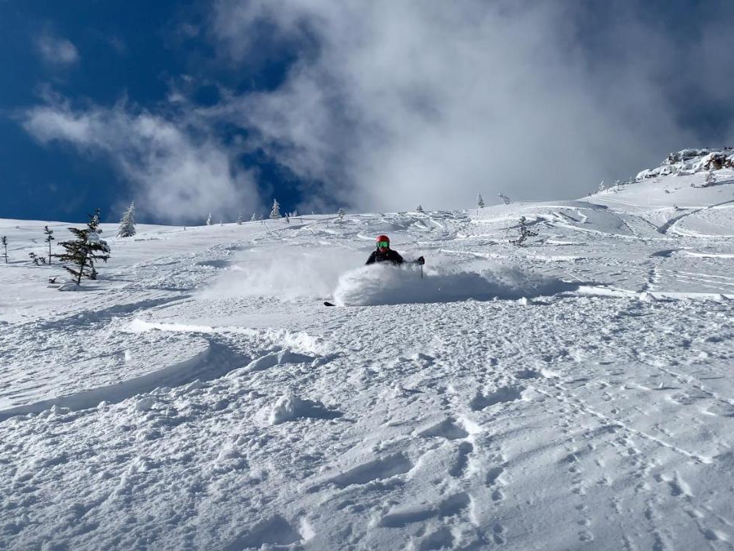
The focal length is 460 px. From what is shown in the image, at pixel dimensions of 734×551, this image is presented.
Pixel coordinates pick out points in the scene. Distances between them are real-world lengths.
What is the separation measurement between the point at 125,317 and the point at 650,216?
54417 mm

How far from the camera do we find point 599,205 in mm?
66873

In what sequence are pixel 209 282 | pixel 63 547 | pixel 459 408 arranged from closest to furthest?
pixel 63 547 → pixel 459 408 → pixel 209 282

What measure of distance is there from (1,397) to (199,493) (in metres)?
4.01

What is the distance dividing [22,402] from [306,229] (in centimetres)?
5493

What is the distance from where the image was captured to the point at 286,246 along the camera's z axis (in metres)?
40.7

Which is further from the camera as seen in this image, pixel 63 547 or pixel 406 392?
pixel 406 392

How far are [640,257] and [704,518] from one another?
21.3 metres

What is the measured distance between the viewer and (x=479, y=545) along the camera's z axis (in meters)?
2.71

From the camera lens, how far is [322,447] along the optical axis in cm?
394

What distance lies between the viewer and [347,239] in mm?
47423

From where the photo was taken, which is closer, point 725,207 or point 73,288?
point 73,288

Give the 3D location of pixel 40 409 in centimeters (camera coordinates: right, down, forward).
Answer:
(-377, 155, 511)

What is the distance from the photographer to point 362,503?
3.15 meters

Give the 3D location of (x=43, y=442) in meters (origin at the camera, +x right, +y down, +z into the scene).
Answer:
(-3.07, 1.58, 4.20)

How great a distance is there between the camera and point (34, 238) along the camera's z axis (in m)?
64.0

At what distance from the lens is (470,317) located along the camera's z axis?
907cm

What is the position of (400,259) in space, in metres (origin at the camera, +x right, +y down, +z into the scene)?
(0.94, -0.45, 13.30)

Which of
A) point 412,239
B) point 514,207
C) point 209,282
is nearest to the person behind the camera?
point 209,282

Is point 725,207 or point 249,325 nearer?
point 249,325

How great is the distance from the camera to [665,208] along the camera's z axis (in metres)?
54.7

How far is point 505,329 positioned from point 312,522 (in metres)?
5.55

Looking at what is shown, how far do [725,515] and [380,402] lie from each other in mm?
2829
